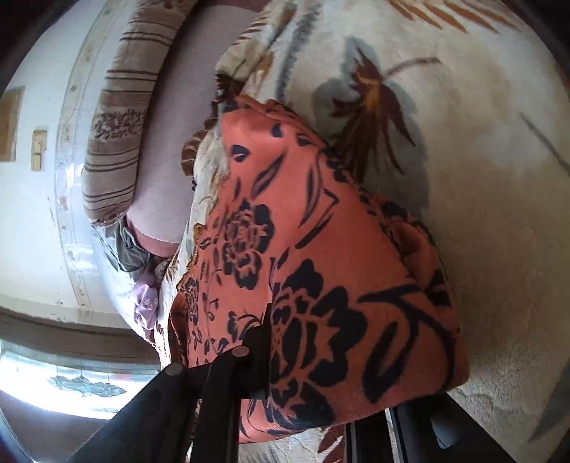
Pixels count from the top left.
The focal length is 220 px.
- estimated depth of the spot at <412, 133> (cm): 8.4
- estimated 3D distance, the spot at <311, 127> to the spot at <369, 119> (cm): 5.6
- the spot at <311, 127> depth from viewpoint (cm): 15.0
- measured distance the spot at <116, 316> to the spot at <412, 133> (cm): 157.6
- distance camera to the spot at <345, 72> (cm): 11.9
